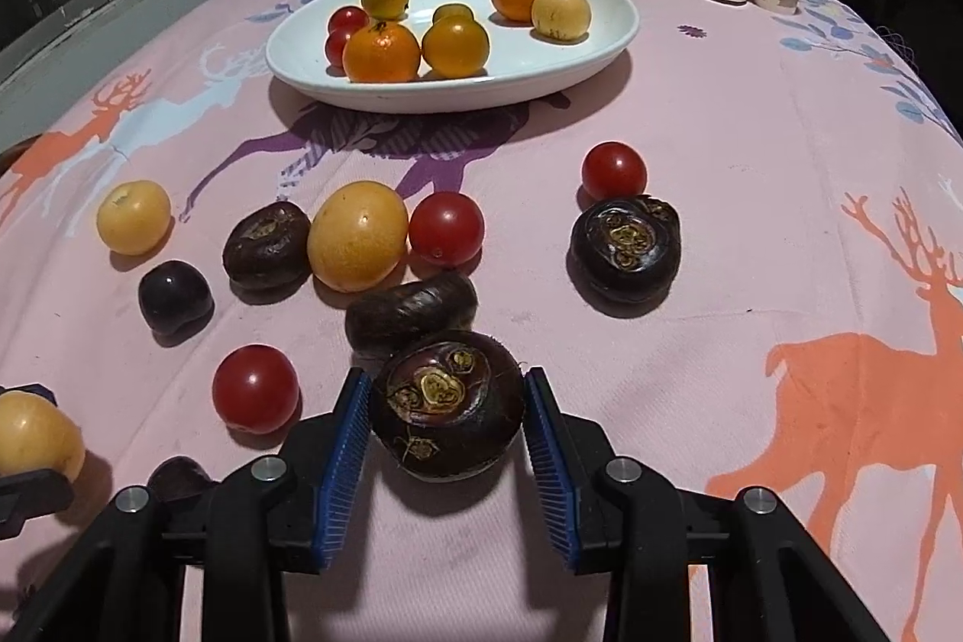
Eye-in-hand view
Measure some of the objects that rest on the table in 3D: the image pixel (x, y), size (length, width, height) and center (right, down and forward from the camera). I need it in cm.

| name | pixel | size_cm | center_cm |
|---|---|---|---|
| dark brown oblong fruit | [266, 251] | [4.0, 3.3, 2.0] | [-8.7, -2.6, 18.0] |

